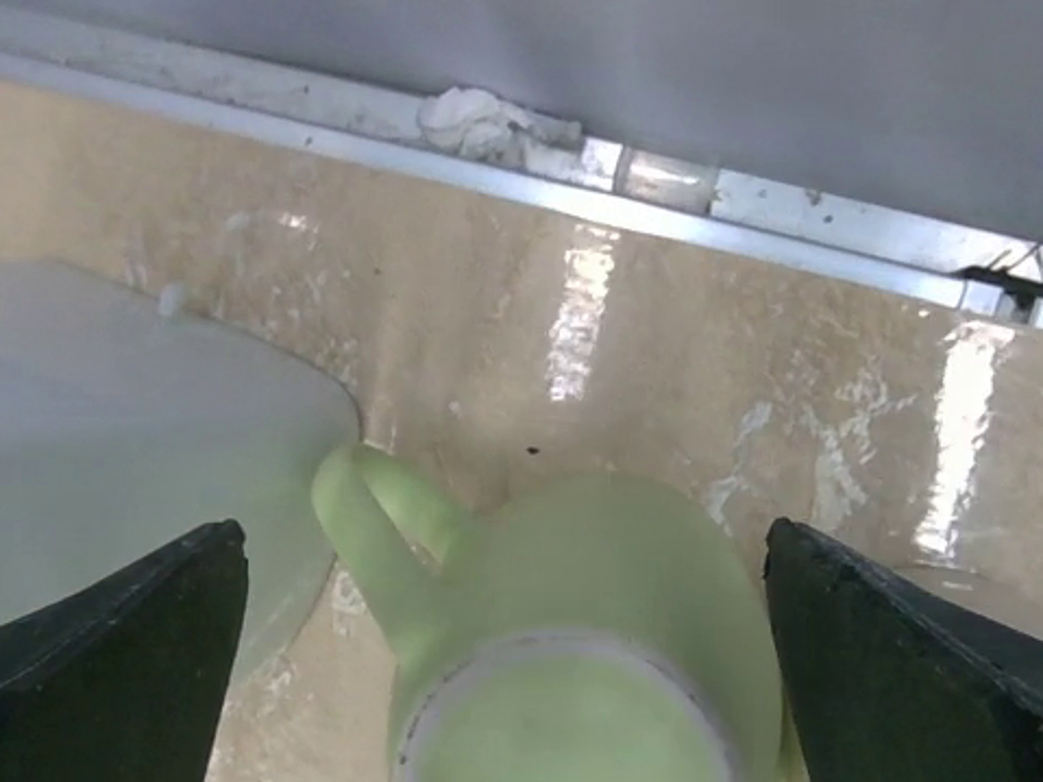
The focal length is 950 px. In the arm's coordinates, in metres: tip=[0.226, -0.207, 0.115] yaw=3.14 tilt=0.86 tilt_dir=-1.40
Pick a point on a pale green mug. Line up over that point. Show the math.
Pale green mug: at (582, 743)
Where the gripper would land: (510, 587)
Gap right in the image ≈ 0.013 m
Gap up in the image ≈ -0.023 m
Image right, in the arm's axes = (cos(yaw), sin(yaw)) = (cos(3.14), sin(3.14)) = (-1.000, 0.002)
Image up, in the arm's axes = (-sin(yaw), cos(yaw)) = (-0.002, -1.000)
Move = gap right × image right + gap up × image up = 0.013 × (-1.000, 0.002) + (-0.023) × (-0.002, -1.000) = (-0.013, 0.023) m
Goal = tip + move = (0.226, -0.207) + (-0.013, 0.023) = (0.213, -0.184) m
Distance to move = √((-0.013)² + 0.023²) = 0.026 m
Lined up before the move (within 0.02 m)? 0.026 ≥ 0.02, so no
